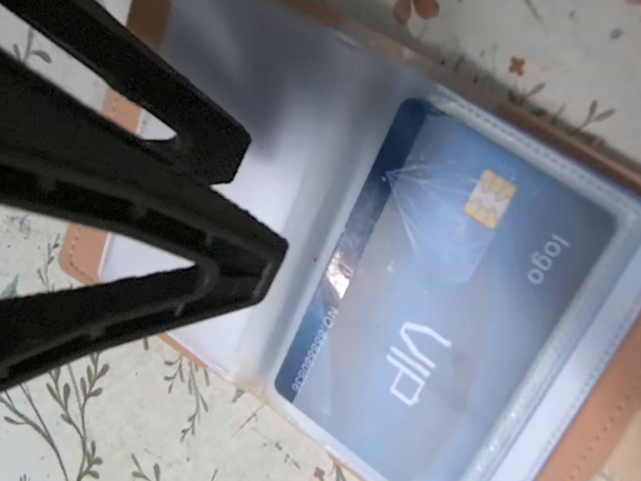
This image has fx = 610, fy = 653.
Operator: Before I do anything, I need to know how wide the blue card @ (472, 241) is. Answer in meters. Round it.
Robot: It measures about 0.05 m.
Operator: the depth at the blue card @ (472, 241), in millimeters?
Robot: The depth is 142 mm.
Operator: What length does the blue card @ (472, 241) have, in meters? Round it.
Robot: Estimated 0.09 m.
